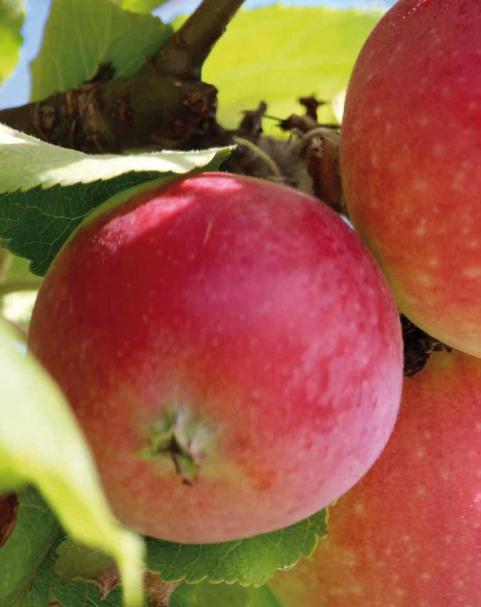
What's farther from the viewpoint: the large red apple near (221, 355) or the green leaf near (237, 555)?
A) the green leaf
B) the large red apple
Answer:
A
Check whether the width of the large red apple near (221, 355) is under 0.09 m.
A) No
B) Yes
Answer:
B
Before I pick it up, is the apple calyx wider than 0.03 m?
A) No
B) Yes
Answer:
A
